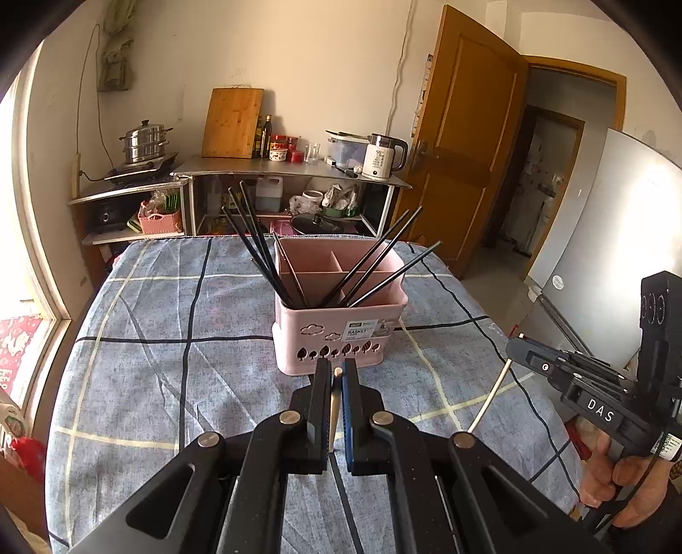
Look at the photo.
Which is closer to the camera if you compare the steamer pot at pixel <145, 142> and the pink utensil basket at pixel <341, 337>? pink utensil basket
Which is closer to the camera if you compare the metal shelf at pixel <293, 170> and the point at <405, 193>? metal shelf at pixel <293, 170>
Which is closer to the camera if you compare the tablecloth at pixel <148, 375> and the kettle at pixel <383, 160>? tablecloth
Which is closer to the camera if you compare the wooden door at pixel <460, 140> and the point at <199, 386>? point at <199, 386>
